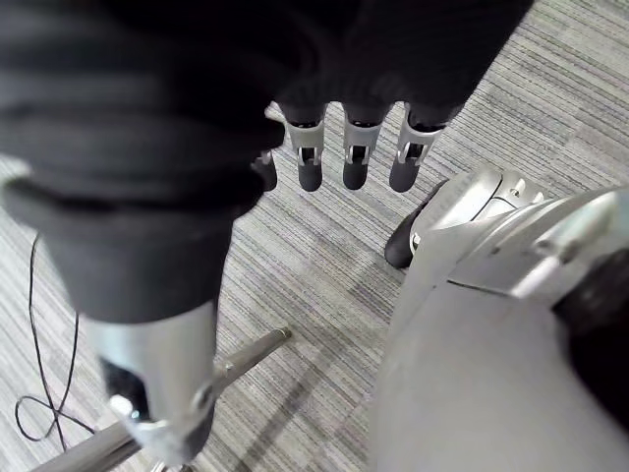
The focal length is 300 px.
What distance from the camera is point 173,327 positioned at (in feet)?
0.267

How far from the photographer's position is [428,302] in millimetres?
163

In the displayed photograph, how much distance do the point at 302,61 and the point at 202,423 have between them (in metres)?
0.128

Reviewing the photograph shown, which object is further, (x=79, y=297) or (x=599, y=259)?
(x=599, y=259)

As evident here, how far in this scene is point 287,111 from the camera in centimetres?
11.7

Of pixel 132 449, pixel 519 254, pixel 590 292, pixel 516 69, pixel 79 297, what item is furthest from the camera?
pixel 516 69

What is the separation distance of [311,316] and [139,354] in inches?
21.68

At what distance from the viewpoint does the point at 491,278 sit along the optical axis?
13.2cm

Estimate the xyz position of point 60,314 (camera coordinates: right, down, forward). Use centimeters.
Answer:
(-65.0, 17.8, 78.4)

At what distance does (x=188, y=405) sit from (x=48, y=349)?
0.983m

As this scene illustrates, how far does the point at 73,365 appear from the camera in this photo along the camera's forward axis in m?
0.770

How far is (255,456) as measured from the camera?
25.78 inches

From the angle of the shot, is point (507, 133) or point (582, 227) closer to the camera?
point (582, 227)

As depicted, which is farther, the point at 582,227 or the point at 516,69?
the point at 516,69

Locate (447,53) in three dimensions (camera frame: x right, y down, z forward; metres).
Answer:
(0.032, -0.044, 0.067)

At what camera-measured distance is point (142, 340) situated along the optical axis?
0.080 m

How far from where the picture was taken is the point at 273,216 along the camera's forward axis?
25.34 inches

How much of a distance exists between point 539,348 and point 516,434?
0.090 ft

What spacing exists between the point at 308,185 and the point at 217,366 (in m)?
0.370

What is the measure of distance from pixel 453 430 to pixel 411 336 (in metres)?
0.056

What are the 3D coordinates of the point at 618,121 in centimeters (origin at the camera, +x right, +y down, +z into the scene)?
(51.2, -20.6, 47.8)

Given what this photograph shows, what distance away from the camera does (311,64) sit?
0.063m

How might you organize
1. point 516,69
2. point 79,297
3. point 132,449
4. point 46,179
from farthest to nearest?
point 516,69, point 132,449, point 79,297, point 46,179
